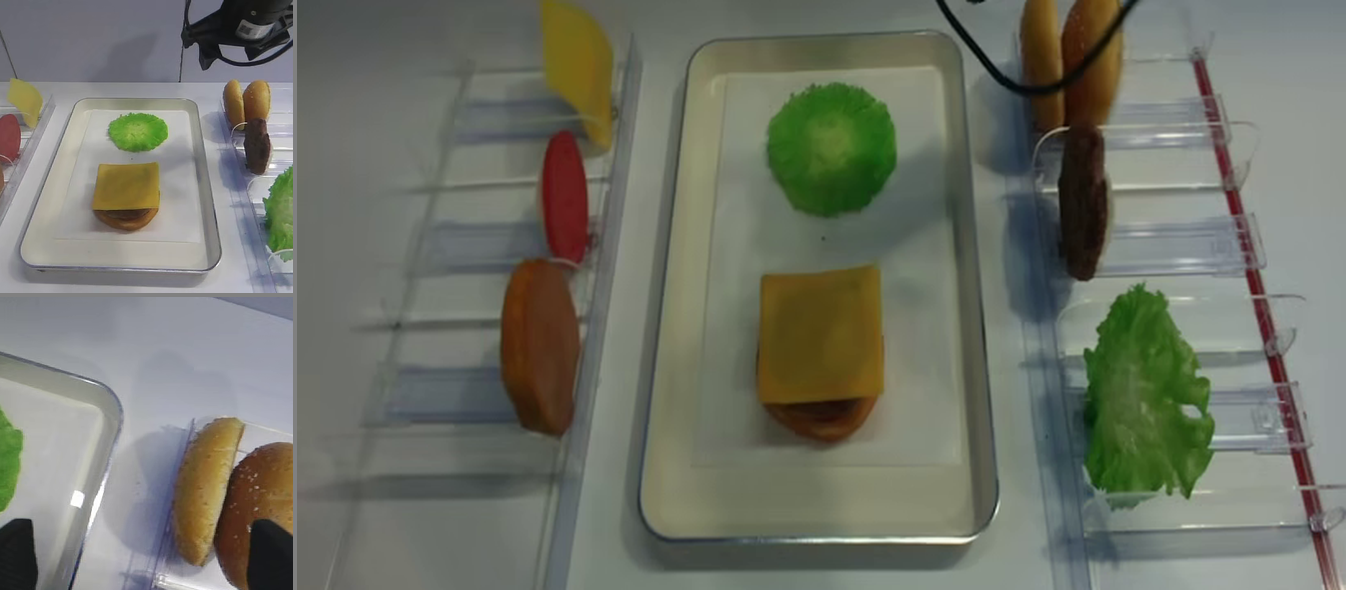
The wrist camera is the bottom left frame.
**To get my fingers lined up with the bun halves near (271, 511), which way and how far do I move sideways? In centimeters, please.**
Right: 6.7cm.

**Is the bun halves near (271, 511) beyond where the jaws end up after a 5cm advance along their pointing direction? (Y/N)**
Y.

